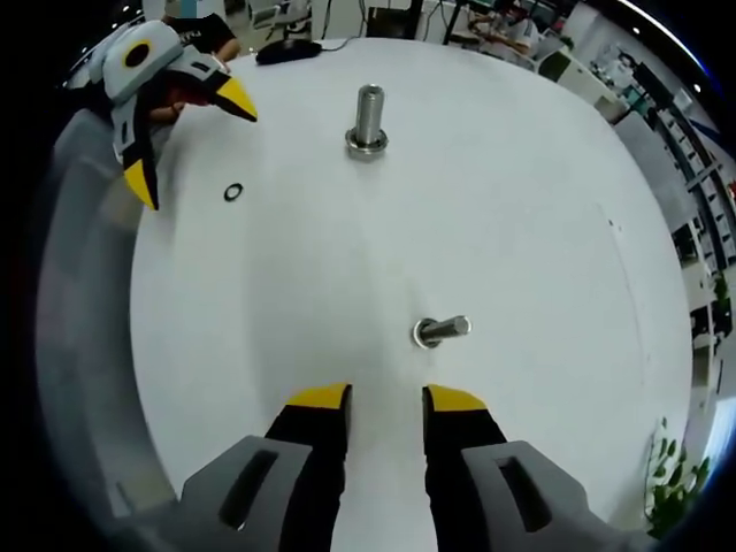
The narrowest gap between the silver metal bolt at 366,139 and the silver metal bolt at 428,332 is 13 cm.
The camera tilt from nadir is 18°.
